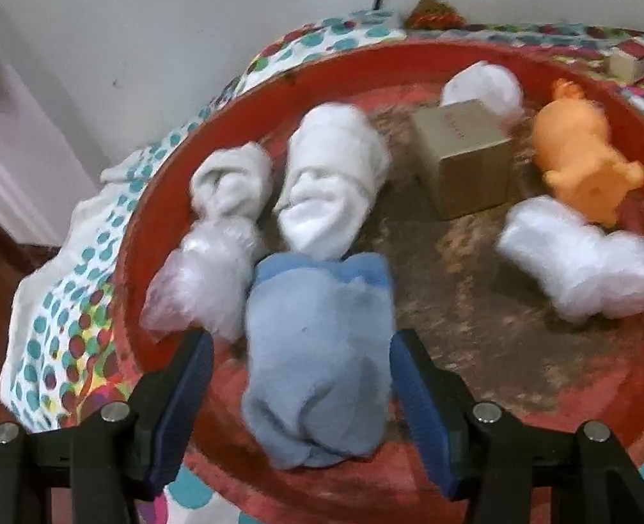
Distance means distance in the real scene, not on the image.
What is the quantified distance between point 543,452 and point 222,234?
0.548ft

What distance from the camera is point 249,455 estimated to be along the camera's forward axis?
0.151 meters

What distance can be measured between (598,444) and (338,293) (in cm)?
11.5

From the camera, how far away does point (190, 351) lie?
10.2cm

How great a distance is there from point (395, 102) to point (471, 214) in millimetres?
132

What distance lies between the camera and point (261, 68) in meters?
0.357

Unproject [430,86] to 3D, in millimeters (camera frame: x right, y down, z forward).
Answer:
(90, -142, 290)

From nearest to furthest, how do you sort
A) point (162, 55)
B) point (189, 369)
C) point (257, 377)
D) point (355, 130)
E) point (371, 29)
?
point (189, 369), point (257, 377), point (355, 130), point (371, 29), point (162, 55)

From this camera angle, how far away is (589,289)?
13.3cm

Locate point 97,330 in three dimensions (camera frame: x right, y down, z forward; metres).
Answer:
(-0.228, 0.075, 0.352)

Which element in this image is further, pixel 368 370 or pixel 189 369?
pixel 368 370

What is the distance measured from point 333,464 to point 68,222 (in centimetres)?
117.5

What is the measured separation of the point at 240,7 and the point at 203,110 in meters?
0.182

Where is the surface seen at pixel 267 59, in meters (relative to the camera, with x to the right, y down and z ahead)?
(-0.055, -0.206, 0.360)

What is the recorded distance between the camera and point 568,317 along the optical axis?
0.144 m

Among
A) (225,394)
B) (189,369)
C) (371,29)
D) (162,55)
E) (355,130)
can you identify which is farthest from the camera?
(162,55)

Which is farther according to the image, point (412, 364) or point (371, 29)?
point (371, 29)

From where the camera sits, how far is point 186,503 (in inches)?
5.66

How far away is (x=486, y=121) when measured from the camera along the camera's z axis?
18.2cm

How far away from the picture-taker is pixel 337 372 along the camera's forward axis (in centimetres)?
13.1

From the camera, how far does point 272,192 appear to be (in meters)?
0.256

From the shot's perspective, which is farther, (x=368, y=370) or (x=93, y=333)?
(x=93, y=333)

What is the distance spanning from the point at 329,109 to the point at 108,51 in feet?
1.713
